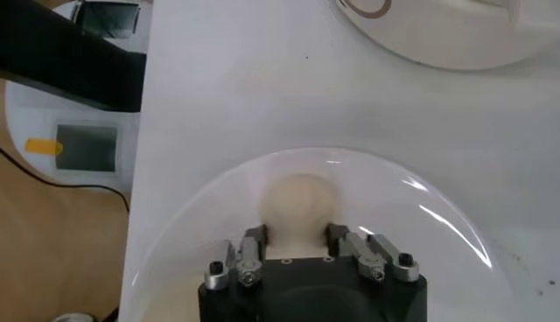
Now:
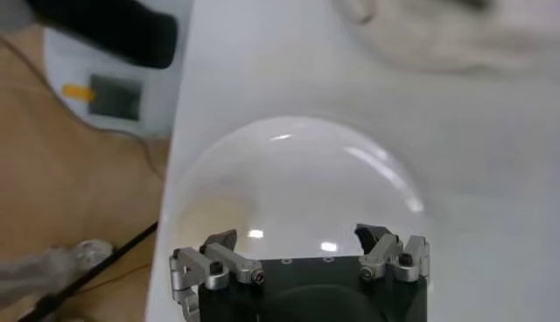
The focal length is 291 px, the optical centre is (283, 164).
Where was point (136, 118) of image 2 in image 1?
[113, 169]
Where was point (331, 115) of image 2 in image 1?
[343, 142]
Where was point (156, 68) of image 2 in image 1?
[129, 112]
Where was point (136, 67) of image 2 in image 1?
[108, 113]
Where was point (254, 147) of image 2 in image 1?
[243, 196]
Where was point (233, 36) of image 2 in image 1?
[204, 53]
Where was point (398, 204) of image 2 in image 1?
[454, 255]
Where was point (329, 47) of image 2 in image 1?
[330, 55]
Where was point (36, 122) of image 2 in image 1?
[2, 184]
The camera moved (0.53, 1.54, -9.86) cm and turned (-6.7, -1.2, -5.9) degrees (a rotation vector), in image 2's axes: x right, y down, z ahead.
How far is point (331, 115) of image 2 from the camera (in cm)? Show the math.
In image 1: (343, 142)
Lens distortion: small
Corrected for the turn = (343, 142) rotated by (6.7, 1.2, 5.9) degrees = (354, 114)
Disparity in x = 354 - 331 = 23 px
Pixels from centre = 354 - 283 = 71 px
Depth = (focal length · move right - pixels from centre · move ahead) / disparity = (291 · 0.53 - 71 · (-9.86)) / 23 = (154.23 - (-700.06)) / 23 = 854.29 / 23 = 37.1 cm
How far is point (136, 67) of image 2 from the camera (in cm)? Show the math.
In image 1: (108, 113)
Lens distortion: small
Corrected for the turn = (108, 113) rotated by (6.7, 1.2, 5.9) degrees = (119, 60)
Disparity in x = 119 - 136 = -17 px
Pixels from centre = 119 - 283 = -164 px
Depth = (focal length · move right - pixels from centre · move ahead) / disparity = (291 · 0.53 - (-164) · (-9.86)) / (-17) = (154.23 - 1617.04) / (-17) = -1462.81 / (-17) = 86.0 cm
